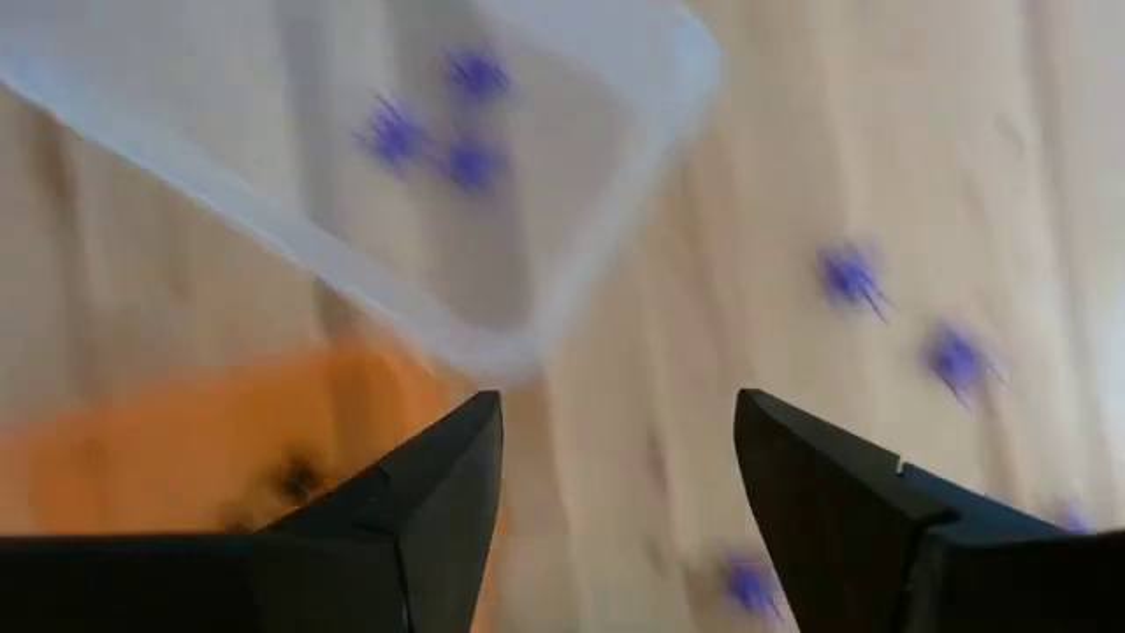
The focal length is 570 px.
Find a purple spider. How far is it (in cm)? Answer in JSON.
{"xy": [849, 280], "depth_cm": 23.7}
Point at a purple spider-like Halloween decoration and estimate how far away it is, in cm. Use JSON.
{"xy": [479, 78], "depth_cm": 23.1}
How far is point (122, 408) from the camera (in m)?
0.224
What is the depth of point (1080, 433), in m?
0.240
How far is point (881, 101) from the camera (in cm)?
23.8
